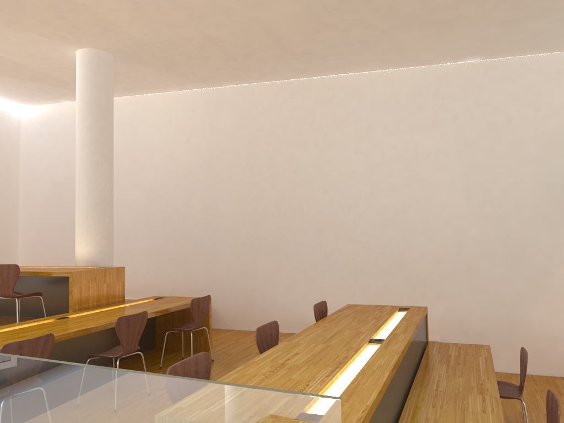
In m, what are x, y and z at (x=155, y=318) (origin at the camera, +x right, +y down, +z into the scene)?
(-1.49, 1.26, 5.78)

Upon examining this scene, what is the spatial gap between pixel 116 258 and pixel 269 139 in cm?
307

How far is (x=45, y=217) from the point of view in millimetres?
8153

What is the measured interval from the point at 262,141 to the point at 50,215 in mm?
3942

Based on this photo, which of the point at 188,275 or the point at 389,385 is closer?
the point at 389,385

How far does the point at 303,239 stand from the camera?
6.52 m

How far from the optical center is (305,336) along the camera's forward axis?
3300 mm

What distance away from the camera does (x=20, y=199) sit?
8.38 m

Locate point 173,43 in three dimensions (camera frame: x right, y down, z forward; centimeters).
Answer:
(-125, -194, 563)

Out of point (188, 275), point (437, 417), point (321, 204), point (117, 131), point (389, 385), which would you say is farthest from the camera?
point (117, 131)

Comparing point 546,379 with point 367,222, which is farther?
point 367,222

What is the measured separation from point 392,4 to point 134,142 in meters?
4.56

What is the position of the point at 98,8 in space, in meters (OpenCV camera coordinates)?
(-1.83, -2.02, 4.87)

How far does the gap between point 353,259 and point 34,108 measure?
604 centimetres

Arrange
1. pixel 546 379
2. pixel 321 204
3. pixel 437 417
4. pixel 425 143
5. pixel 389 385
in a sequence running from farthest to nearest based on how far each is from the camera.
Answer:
pixel 321 204, pixel 425 143, pixel 546 379, pixel 437 417, pixel 389 385

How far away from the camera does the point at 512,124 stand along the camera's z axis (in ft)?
18.6

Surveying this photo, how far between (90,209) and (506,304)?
493 cm

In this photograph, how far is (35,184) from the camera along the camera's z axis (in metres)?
8.27

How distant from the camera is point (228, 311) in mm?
6872

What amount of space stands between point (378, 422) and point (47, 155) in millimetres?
7696

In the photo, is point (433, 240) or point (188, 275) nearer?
point (433, 240)

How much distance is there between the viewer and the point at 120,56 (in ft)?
19.7

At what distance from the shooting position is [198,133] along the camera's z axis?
7172 millimetres
